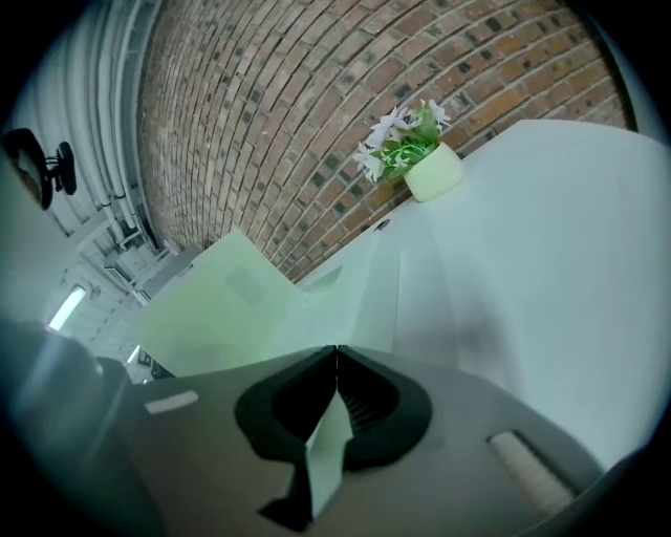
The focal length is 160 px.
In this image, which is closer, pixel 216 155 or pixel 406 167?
pixel 406 167

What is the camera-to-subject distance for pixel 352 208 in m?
0.511

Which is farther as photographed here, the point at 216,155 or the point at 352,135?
the point at 216,155

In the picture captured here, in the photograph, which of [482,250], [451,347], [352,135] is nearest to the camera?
[451,347]

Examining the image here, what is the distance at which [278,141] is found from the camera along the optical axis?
0.423 m

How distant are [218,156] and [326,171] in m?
0.513

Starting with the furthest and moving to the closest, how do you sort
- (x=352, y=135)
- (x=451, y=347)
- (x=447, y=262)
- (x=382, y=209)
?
(x=382, y=209)
(x=352, y=135)
(x=447, y=262)
(x=451, y=347)

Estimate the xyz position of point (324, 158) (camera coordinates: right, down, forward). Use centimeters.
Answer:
(-3.3, -33.4, 42.9)

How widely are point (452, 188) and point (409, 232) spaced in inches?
5.00

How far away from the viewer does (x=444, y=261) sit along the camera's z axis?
171 mm

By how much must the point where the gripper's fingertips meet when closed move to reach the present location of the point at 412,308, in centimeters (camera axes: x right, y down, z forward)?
(9.2, -0.8, 5.6)

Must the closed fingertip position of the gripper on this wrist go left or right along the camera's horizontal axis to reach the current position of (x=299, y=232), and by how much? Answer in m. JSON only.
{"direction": "left", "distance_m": 0.145}

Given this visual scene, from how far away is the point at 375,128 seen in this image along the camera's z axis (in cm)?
25.0

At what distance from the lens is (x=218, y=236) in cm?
89.0

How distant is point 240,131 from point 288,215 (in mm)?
378

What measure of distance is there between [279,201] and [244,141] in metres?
0.271

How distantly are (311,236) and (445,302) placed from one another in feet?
1.894

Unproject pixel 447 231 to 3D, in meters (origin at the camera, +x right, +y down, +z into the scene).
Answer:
(0.162, -0.053, 0.199)

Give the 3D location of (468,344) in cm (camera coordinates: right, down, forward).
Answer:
(9.9, 5.7, 9.1)

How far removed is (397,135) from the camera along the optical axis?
24.3 cm

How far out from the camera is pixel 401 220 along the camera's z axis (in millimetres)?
347

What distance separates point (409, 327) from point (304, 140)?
0.546m

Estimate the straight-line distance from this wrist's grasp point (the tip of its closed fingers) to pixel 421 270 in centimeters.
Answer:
15.7

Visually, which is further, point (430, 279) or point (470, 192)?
point (470, 192)

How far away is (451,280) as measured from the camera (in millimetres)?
146

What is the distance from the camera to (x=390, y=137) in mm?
253
